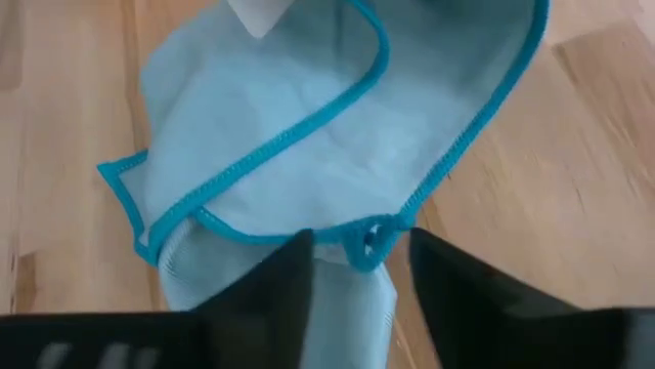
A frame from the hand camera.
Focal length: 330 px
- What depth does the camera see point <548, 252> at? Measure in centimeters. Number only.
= 13.4
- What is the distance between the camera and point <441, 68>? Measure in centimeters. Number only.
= 16.6
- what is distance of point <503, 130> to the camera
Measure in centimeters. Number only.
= 15.3
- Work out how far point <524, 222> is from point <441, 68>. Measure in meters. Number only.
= 0.083
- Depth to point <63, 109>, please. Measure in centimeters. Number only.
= 22.0
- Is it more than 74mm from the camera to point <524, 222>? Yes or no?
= Yes.
